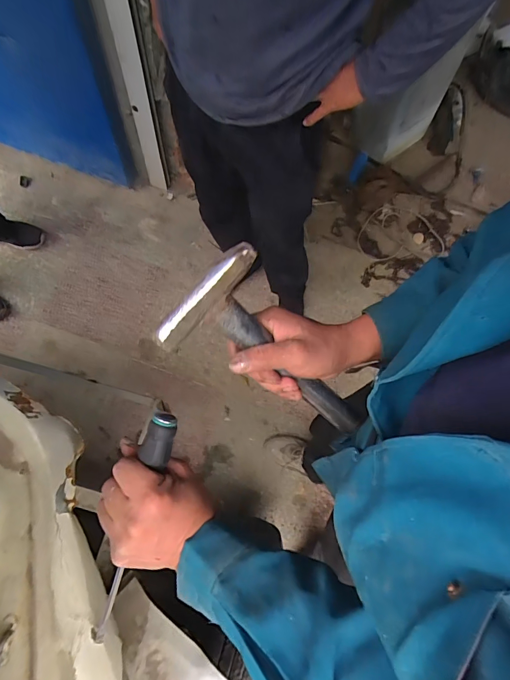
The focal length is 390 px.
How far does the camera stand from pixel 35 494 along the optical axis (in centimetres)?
51.5

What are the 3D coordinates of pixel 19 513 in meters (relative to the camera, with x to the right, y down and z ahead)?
(-0.308, 0.227, 0.505)

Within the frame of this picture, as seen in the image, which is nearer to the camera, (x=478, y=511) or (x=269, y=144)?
(x=478, y=511)

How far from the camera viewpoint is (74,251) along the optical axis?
5.209 ft

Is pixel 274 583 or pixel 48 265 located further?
pixel 48 265

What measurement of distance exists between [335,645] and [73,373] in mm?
1361

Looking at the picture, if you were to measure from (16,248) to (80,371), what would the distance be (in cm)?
58.7

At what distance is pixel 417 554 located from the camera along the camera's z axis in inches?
9.15

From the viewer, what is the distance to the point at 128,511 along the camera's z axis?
1.169 ft

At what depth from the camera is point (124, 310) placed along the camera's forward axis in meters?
1.518

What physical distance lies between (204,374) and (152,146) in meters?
0.953

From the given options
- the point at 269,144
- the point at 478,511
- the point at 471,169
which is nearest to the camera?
the point at 478,511

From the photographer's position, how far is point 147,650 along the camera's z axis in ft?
2.001

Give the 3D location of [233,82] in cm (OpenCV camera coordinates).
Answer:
(-3.9, -45.6, 68.3)

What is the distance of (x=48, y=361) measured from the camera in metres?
1.430

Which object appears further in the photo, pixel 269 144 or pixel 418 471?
pixel 269 144

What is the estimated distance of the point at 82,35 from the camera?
46.35 inches

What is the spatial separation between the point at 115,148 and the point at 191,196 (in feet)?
1.142

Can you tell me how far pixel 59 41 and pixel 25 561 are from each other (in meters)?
1.466

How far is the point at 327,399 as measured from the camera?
454 mm

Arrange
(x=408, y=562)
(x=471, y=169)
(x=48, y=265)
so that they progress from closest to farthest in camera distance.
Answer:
(x=408, y=562)
(x=48, y=265)
(x=471, y=169)

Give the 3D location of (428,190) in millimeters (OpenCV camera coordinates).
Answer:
(774, -666, 1723)

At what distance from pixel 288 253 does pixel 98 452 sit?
906 mm
